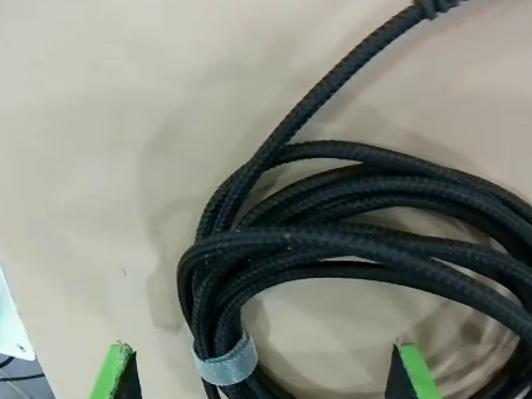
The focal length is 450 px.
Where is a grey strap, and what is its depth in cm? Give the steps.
Location: (231, 368)
Opposite edges: (200, 375), (256, 352)
Size in pixels = √((256 − 200)² + (375 − 352)²) = 61 px
Actual size ≈ 2.0 cm
Distance = focal length × actual size / size in pixels = 450 × 2.0 / 61 = 14.8 cm
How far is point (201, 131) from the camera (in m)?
0.12
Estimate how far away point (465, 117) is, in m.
0.10
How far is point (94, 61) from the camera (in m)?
0.12
